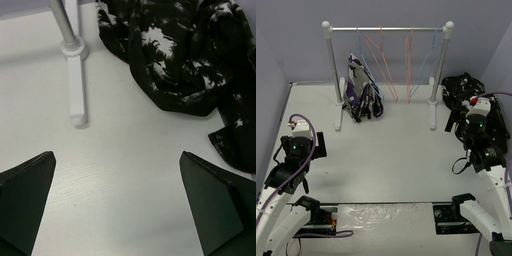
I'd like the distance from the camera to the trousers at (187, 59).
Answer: 43.5 centimetres
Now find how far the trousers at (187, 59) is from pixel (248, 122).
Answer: 16.9 centimetres
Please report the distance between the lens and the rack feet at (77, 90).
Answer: 42.4 centimetres
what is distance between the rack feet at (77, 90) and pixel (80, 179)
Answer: 17.7 centimetres
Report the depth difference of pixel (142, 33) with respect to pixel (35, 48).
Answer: -6.9 centimetres
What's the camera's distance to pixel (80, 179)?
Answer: 38.6 centimetres
